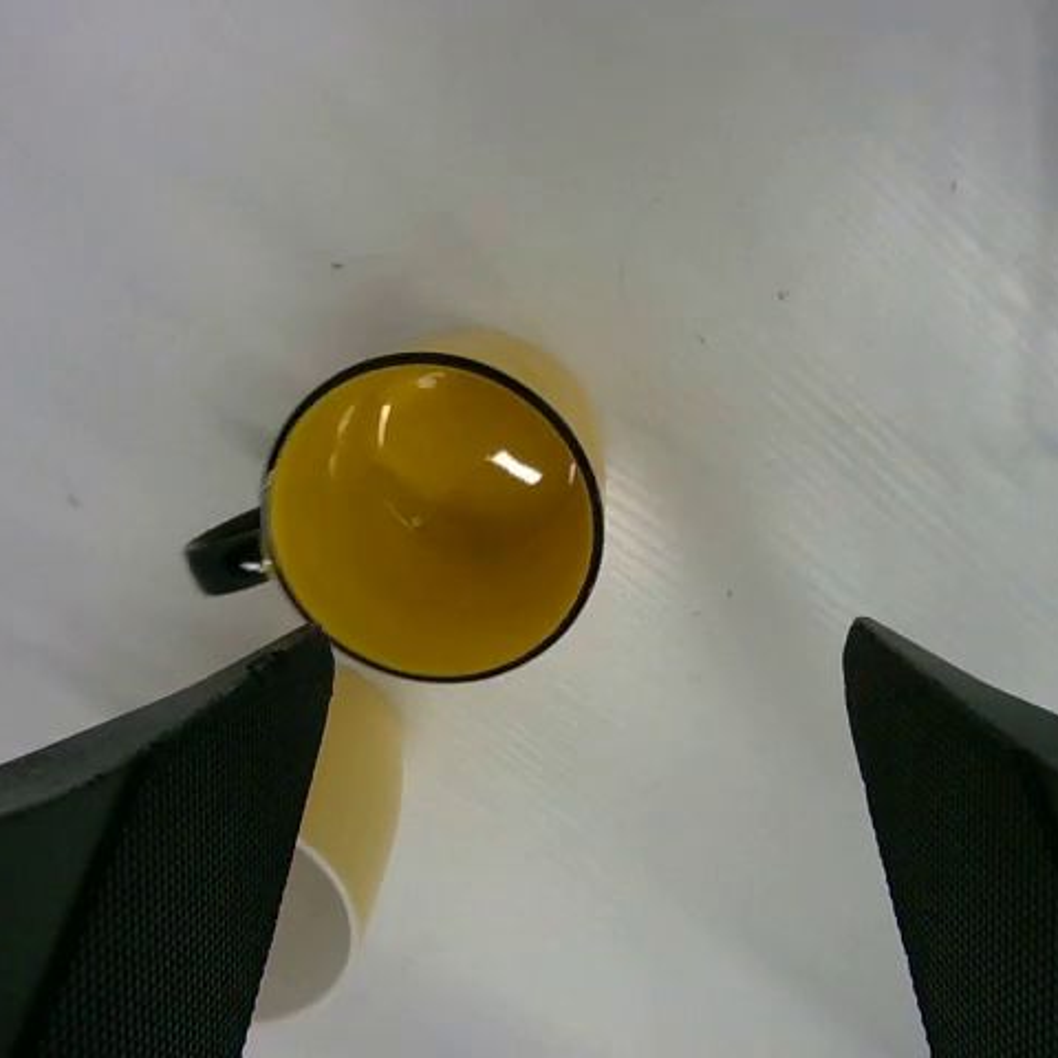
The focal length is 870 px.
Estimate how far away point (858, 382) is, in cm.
28.6
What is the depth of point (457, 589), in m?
0.279
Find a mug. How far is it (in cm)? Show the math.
Pixel: (353, 794)
Edge pixels: (303, 1008), (380, 693)
Size in pixels = sqrt((380 - 303)**2 + (1008 - 693)**2) = 324 px
Actual size ~ 10.7 cm
Depth = focal length * actual size / size in pixels = 870 * 10.7 / 324 = 28.7 cm
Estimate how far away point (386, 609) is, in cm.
25.1
